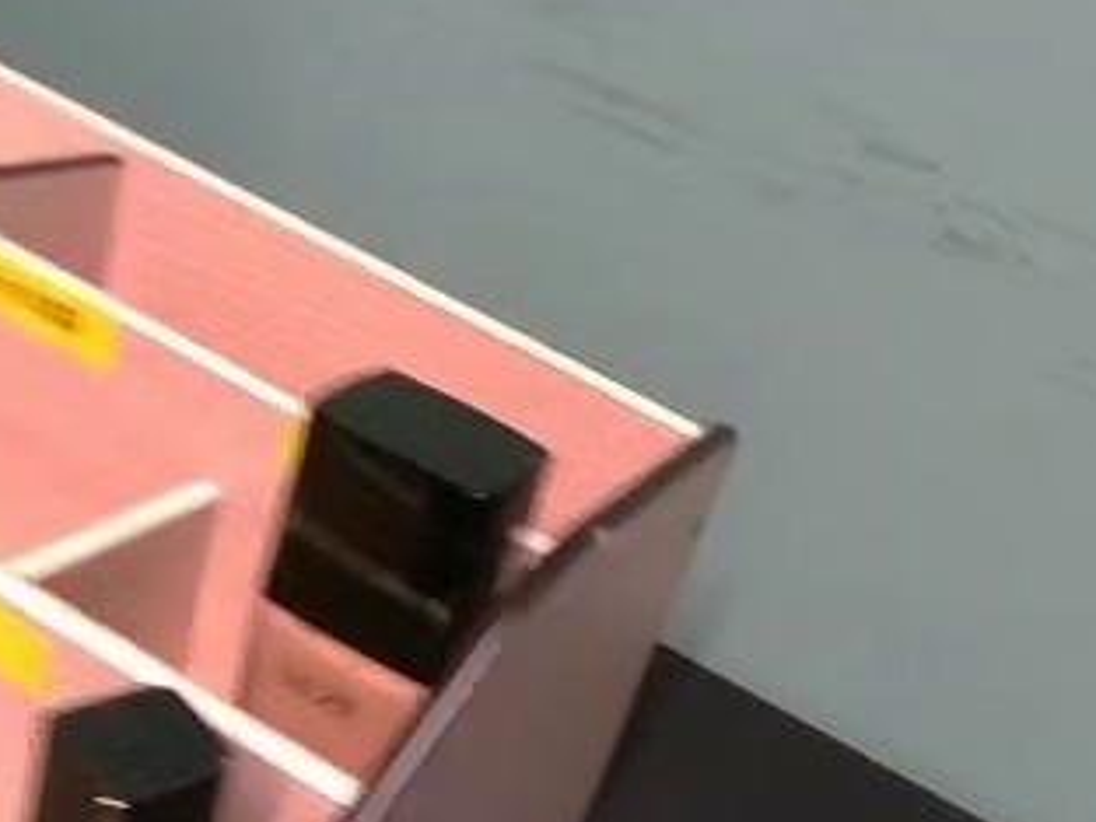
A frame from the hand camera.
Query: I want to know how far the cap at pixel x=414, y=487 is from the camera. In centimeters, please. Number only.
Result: 22.7
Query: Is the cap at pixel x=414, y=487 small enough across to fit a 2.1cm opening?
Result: No.
